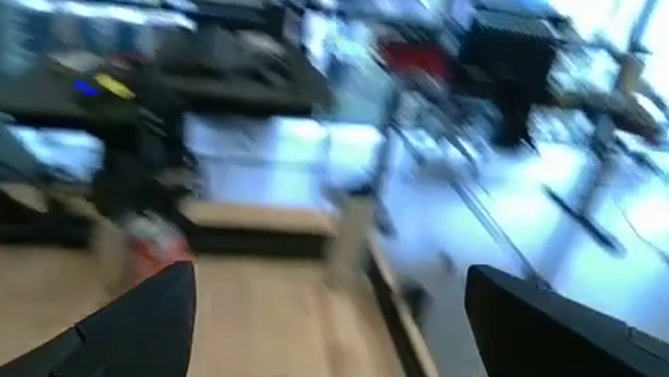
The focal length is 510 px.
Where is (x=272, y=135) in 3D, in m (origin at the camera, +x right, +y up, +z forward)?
(-0.460, 0.390, 3.724)

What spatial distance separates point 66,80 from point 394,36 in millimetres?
2148

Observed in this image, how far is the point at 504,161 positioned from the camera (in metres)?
3.99

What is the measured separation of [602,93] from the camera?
278.3cm

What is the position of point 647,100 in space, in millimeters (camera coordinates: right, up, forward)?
(1664, 466, 2824)

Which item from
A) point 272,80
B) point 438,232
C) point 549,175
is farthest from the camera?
point 549,175

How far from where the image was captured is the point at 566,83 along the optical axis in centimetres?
280.2

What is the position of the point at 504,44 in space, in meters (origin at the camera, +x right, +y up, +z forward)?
(0.786, 0.671, 2.438)

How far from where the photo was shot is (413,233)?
108.09 inches

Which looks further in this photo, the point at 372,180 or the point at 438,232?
the point at 372,180

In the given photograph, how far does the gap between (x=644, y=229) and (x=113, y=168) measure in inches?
139.53

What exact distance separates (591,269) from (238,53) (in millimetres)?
2274

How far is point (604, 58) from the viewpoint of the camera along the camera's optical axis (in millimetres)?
3219

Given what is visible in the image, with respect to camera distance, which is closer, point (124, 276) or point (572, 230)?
point (124, 276)

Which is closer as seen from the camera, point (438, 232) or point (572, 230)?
point (438, 232)

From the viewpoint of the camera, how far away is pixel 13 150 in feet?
3.21

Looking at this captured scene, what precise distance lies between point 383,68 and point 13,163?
7.275 ft

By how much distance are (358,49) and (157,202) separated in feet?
9.74

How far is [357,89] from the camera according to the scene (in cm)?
348.5

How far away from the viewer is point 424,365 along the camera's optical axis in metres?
0.64

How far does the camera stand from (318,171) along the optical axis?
3265 millimetres

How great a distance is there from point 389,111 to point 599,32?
174.1 cm

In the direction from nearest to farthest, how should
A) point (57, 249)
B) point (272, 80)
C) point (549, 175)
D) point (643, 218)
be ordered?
point (57, 249), point (272, 80), point (643, 218), point (549, 175)
